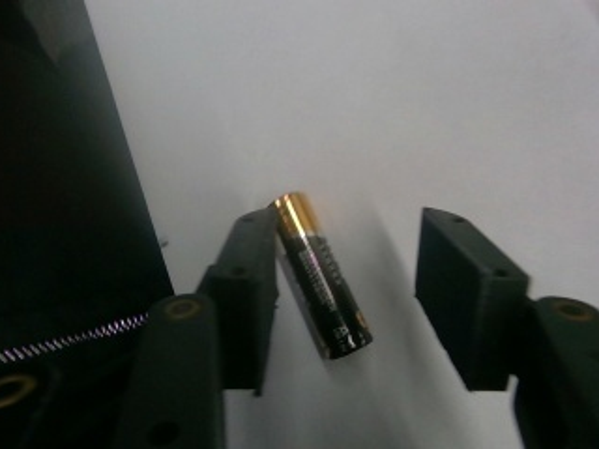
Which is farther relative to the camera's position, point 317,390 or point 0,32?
point 0,32

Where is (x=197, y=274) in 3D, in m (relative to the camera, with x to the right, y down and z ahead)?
(-0.033, 0.016, 0.134)

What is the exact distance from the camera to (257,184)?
0.14 meters

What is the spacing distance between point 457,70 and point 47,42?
0.16 m

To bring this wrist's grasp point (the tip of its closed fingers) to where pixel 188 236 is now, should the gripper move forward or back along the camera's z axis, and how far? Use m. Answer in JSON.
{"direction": "forward", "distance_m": 0.026}

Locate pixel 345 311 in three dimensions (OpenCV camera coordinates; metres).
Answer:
(0.013, 0.025, 0.117)

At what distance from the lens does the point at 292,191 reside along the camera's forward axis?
0.447 feet

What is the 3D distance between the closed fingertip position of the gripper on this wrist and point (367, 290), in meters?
0.02

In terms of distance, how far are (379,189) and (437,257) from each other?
50mm

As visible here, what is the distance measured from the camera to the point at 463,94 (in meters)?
0.14

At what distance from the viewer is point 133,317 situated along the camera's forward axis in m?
0.14

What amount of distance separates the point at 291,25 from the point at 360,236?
0.08 meters

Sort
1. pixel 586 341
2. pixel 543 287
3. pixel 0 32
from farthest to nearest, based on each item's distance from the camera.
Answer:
1. pixel 0 32
2. pixel 543 287
3. pixel 586 341

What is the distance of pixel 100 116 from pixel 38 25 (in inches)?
2.01

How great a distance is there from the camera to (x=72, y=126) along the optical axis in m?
0.15

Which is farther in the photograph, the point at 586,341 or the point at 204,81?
the point at 204,81

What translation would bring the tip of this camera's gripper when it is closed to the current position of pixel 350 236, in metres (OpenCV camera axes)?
(0.005, -0.003, 0.019)

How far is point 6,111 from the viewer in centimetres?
15.4

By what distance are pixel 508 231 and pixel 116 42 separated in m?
0.16

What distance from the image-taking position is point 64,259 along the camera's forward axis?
0.14 meters

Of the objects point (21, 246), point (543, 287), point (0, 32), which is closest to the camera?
point (543, 287)

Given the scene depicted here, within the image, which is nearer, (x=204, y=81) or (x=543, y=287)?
(x=543, y=287)

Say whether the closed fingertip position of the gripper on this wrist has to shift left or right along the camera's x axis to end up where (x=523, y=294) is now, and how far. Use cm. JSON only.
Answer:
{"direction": "right", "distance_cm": 2.7}

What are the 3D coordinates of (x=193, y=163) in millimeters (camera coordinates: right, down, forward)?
(-37, -21, 143)

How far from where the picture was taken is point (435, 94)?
0.14 metres

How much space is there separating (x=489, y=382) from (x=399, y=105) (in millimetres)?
95

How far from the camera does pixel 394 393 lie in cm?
11.9
